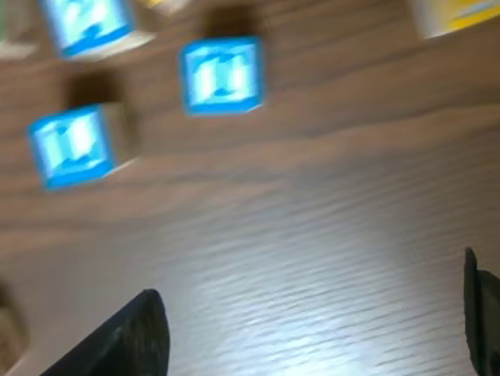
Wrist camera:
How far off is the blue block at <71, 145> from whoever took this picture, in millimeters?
206 mm
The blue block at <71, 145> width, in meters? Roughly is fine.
0.03 m
